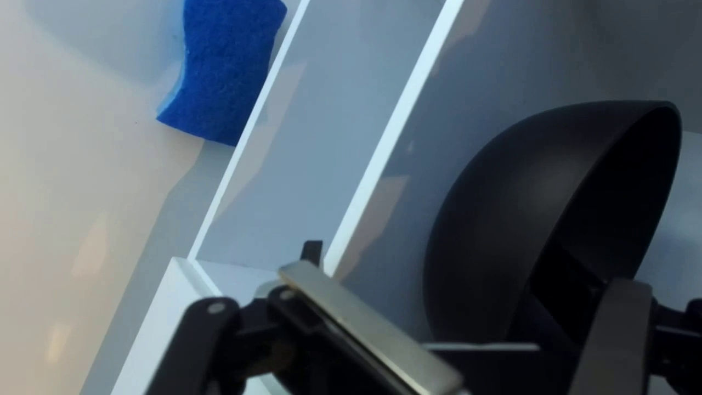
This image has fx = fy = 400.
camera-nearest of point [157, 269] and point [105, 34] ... Point [105, 34]
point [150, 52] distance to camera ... 0.259 m
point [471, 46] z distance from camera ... 0.177 m
